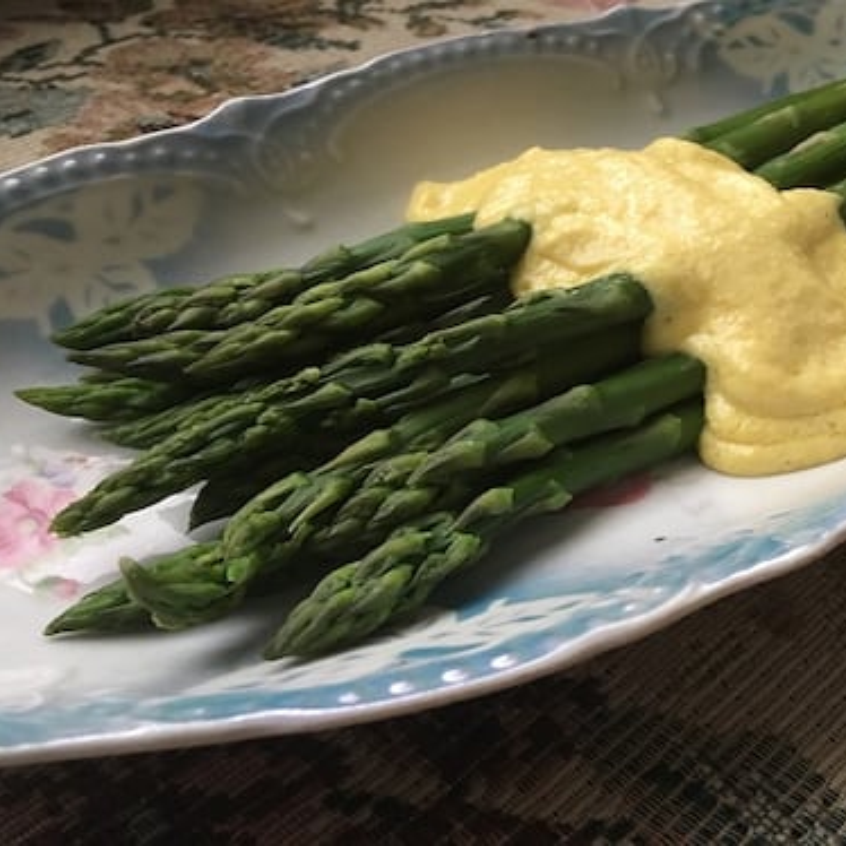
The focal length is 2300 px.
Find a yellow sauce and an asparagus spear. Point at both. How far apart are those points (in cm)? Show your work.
Yellow sauce: pixel (743, 295), depth ≈ 36.1 cm
Asparagus spear: pixel (351, 392), depth ≈ 34.5 cm
Offset in the image plane ≈ 6.3 cm
Depth offset = 36.1 - 34.5 = 1.6 cm
Total distance = sqrt(offset in the image plane^2 + depth offset^2) = sqrt(6.3^2 + 1.6^2) = 6.5 cm
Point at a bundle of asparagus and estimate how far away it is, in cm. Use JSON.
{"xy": [510, 376], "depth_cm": 35.3}
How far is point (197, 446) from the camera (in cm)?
33.9
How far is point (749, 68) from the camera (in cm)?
45.5
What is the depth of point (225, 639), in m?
0.33
